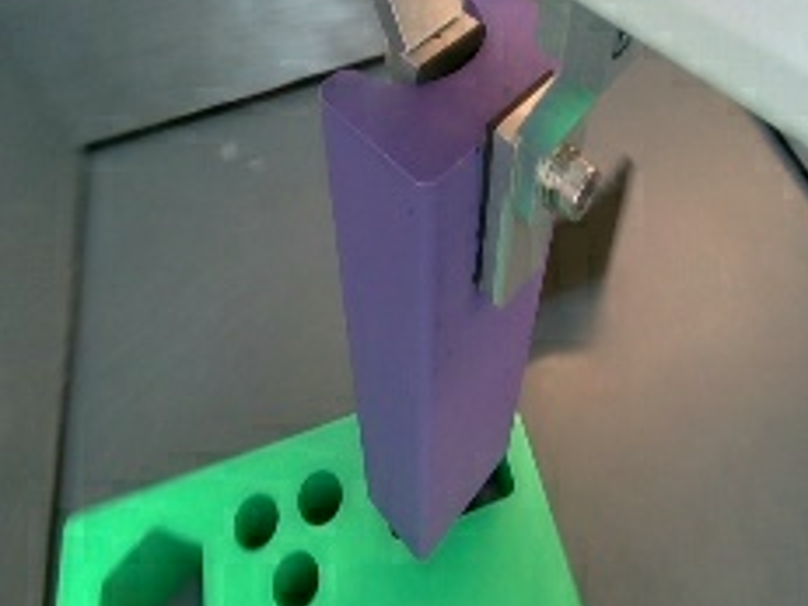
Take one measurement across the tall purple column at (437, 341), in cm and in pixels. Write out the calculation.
True size ≈ 14.8 cm
Edges: (437, 82), (437, 544)
Apparent size = 544 - 82 = 462 px
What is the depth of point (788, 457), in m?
0.315
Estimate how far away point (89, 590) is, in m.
0.253
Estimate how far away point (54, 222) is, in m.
0.405
